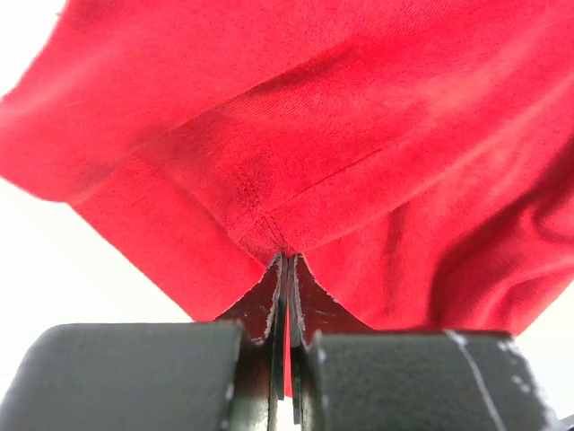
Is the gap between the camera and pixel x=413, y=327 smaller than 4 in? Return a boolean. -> false
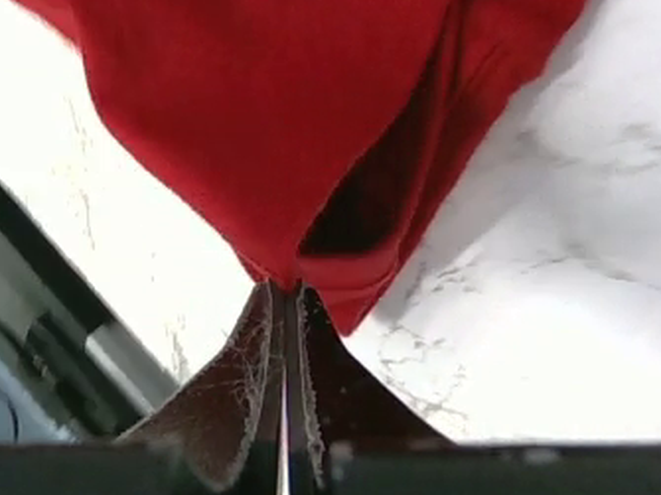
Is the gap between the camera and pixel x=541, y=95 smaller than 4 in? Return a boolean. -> false
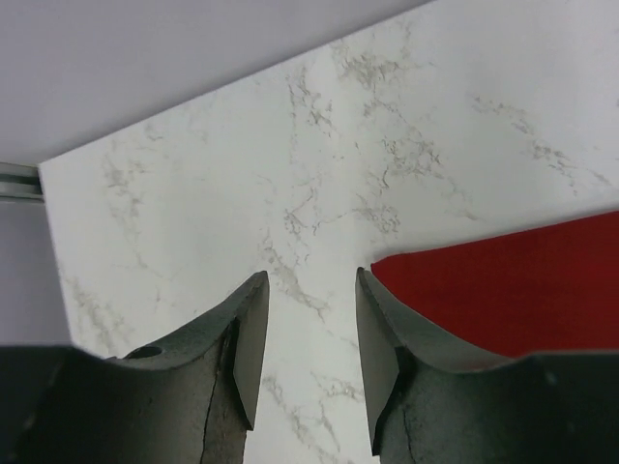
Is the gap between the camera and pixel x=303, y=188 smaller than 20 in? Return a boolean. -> true
